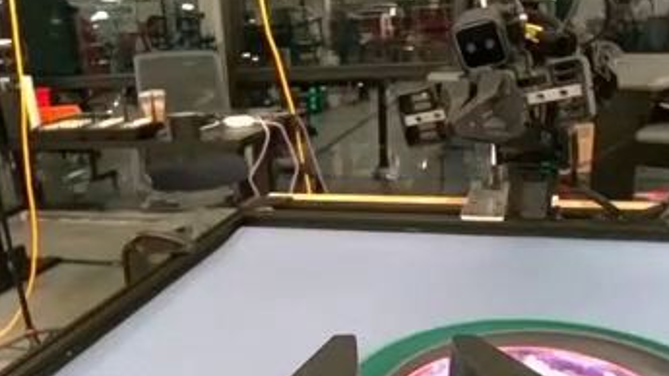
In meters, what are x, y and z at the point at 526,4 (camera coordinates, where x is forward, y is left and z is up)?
(0.607, -0.181, 0.171)

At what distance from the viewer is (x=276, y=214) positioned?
2.735 feet

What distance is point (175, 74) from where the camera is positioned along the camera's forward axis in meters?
3.35

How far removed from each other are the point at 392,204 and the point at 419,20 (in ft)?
9.46

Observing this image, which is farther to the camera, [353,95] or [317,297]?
[353,95]

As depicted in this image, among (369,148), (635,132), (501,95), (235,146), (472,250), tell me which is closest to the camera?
(501,95)

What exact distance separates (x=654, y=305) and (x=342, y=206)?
1.415 ft

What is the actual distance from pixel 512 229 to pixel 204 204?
273.9 centimetres

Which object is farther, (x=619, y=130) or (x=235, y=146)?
(x=235, y=146)

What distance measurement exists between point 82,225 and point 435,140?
3.46 meters

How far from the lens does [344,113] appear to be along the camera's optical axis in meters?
3.57

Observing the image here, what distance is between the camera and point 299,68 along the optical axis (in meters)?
3.69

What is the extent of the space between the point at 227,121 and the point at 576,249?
6.021ft

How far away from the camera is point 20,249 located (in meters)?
3.08

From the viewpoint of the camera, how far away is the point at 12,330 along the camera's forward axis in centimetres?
245.9

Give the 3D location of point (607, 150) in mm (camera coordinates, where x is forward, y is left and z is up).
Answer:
(1081, -470, 64)

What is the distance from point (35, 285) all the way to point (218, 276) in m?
2.54

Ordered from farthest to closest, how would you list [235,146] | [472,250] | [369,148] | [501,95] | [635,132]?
[369,148]
[235,146]
[635,132]
[472,250]
[501,95]

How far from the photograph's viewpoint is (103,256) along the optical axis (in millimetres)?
3172

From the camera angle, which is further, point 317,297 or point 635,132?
point 635,132

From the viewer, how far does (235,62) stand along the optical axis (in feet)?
11.88

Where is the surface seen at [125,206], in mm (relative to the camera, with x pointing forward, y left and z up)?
(3798, 1259, -116)

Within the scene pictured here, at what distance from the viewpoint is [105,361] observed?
492 mm
